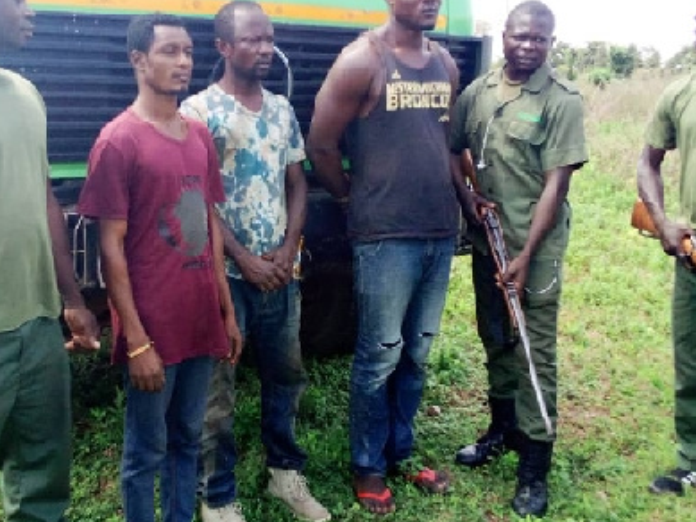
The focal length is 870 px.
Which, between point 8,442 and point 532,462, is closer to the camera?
point 8,442

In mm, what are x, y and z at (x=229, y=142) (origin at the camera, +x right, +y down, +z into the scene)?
(-386, -389, 2817)

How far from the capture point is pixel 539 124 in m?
3.24

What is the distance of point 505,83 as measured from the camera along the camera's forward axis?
3.34 meters

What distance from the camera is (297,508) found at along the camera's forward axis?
328 cm

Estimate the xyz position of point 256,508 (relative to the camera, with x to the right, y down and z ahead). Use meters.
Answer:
(-0.34, 0.93, 3.29)

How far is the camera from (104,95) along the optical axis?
2997mm

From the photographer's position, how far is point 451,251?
10.8 ft

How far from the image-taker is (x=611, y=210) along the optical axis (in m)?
8.96

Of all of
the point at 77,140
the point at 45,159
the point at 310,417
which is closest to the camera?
the point at 45,159

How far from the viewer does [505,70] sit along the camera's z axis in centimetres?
336

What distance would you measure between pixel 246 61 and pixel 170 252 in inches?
27.7

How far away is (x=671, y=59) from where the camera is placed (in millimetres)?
23161

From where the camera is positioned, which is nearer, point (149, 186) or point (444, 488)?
point (149, 186)

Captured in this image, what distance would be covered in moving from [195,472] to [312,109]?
1530 millimetres

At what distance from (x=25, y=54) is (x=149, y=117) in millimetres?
644

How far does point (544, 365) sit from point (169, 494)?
148 cm

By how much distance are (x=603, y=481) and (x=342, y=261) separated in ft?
4.53

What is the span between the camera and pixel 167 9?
120 inches

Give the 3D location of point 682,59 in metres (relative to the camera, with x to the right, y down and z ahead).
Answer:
(8.65, -5.23, 23.07)

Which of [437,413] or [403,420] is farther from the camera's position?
[437,413]

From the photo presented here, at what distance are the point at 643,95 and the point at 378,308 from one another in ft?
44.8

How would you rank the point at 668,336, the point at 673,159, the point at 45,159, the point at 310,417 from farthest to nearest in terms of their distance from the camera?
the point at 673,159 > the point at 668,336 > the point at 310,417 > the point at 45,159
